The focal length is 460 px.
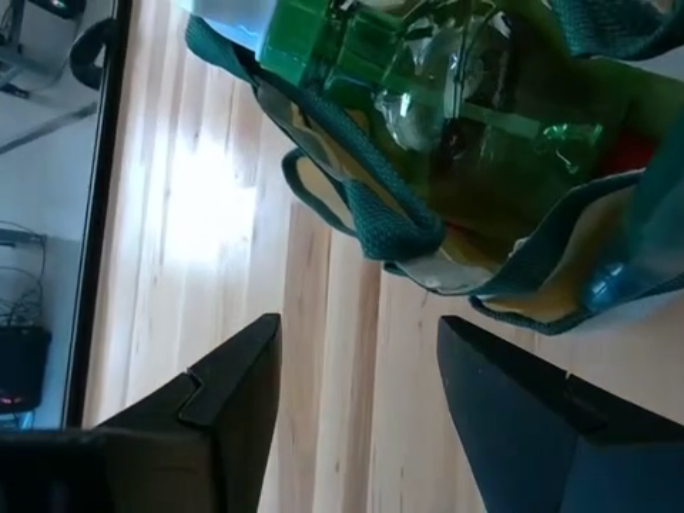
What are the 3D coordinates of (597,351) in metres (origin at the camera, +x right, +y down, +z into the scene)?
(0.127, 0.047, 0.236)

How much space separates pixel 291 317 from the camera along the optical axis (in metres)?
0.360

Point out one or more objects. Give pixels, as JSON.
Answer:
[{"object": "clear green spray bottle", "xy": [428, 93]}]

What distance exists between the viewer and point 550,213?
120mm

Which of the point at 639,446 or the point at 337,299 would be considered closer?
the point at 639,446

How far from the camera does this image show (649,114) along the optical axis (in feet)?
0.481

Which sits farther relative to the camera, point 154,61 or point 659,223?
point 154,61

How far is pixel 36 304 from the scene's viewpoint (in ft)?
9.212

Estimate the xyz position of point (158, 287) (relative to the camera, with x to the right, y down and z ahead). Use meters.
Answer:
(-0.193, 0.032, 0.476)

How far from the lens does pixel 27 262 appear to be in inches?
114.75

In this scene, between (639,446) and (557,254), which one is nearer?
(639,446)

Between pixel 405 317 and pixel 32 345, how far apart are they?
2.989m

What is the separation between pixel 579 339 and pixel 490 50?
159mm

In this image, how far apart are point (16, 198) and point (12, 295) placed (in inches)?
35.05

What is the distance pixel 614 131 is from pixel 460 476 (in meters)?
0.203

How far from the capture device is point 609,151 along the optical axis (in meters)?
0.153

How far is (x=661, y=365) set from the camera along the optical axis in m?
0.220

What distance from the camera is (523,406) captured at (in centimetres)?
7.0
